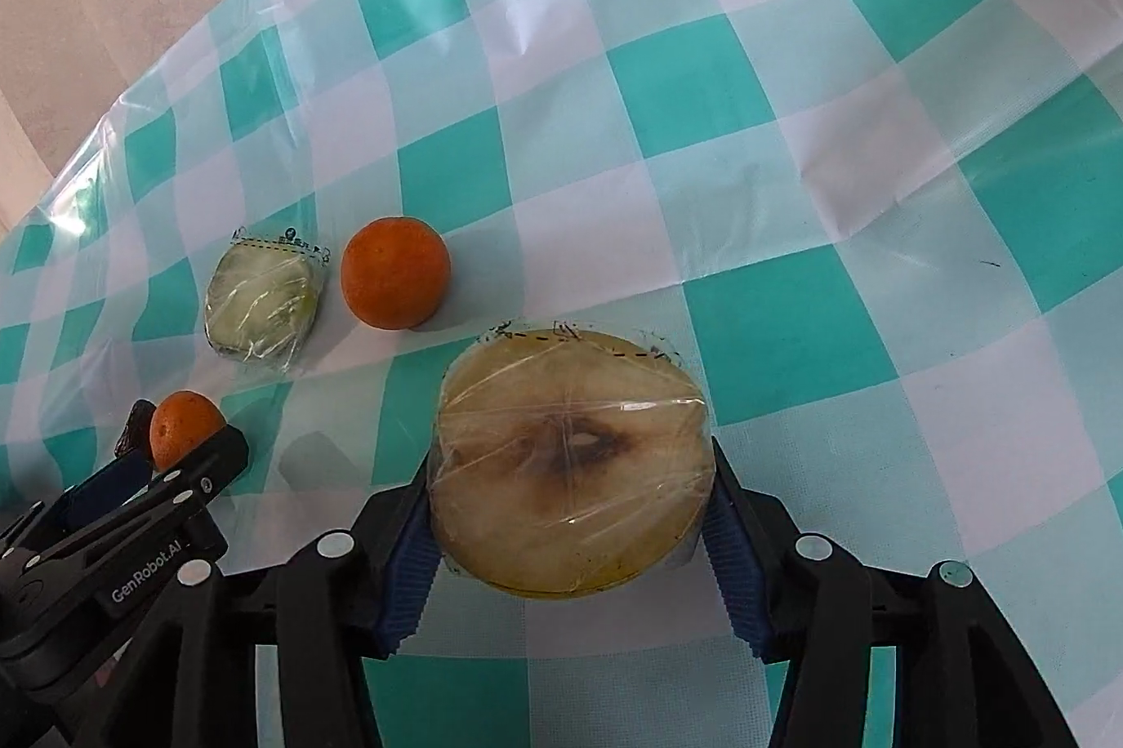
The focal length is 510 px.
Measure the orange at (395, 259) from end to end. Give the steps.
Actual span ≈ 4.3 cm
Opposite edges: (395, 217), (395, 329)
Apparent span = 329 − 217 = 112 px
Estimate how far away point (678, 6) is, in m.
0.188
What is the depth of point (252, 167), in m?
0.248
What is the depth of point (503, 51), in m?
0.220
